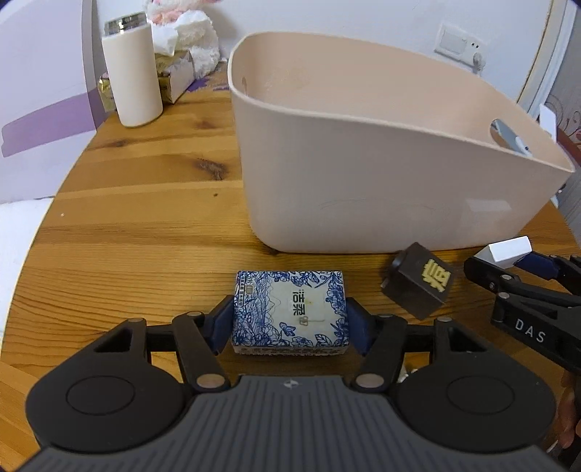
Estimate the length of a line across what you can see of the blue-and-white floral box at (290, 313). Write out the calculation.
Physical size: about 4.5 cm
Opposite edges: (290, 271), (290, 355)
Apparent size = 355 - 271 = 84 px
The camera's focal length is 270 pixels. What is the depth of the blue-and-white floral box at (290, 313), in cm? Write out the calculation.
Distance = focal length * physical size / apparent size = 270 * 4.5 / 84 = 14.5 cm
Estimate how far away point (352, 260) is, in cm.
19.8
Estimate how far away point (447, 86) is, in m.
0.257
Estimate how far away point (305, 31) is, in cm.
44.9
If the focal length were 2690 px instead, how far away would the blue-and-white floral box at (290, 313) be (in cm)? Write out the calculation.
Distance = focal length * physical size / apparent size = 2690 * 4.5 / 84 = 144.1 cm
